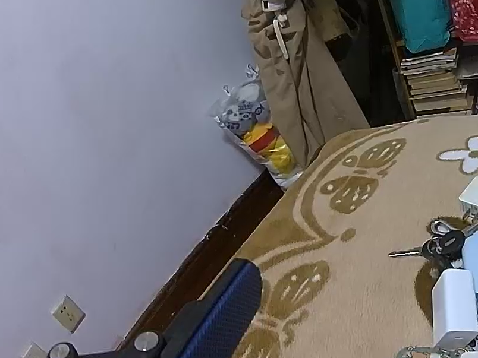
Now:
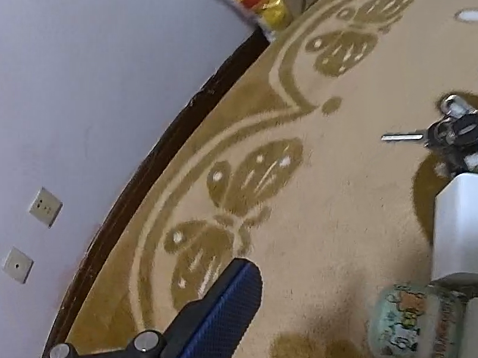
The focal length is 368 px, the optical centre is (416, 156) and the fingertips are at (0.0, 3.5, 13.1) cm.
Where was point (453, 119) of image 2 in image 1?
[440, 236]
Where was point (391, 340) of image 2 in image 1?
out of view
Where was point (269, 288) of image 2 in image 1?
out of view
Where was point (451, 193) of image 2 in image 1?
[440, 283]
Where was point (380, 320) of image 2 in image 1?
out of view
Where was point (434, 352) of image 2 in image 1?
out of view
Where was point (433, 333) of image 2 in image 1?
out of view
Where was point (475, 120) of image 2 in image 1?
[455, 234]
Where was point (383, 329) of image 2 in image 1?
out of view
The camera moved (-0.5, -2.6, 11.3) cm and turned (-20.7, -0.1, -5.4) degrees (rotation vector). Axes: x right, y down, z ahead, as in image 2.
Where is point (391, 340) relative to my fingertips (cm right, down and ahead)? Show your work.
In image 1: out of view, so can't triangulate
Depth by eye ≈ 19.5 cm
Right of the camera ≈ -1.4 cm
Down from the camera ≈ 10.8 cm
From the fingertips = (right, down, depth) − fingertips = (-1.4, 10.8, 19.5) − (0.0, 3.5, 13.1) = (-1.4, 7.3, 6.4) cm
If I closed now, would that point be between the fingertips? no
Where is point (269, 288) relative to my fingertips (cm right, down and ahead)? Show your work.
In image 1: out of view, so can't triangulate
Depth by eye ≈ 25.1 cm
Right of the camera ≈ -11.1 cm
Down from the camera ≈ 10.1 cm
From the fingertips = (right, down, depth) − fingertips = (-11.1, 10.1, 25.1) − (0.0, 3.5, 13.1) = (-11.1, 6.6, 12.0) cm
If I closed now, would that point be between the fingertips? no
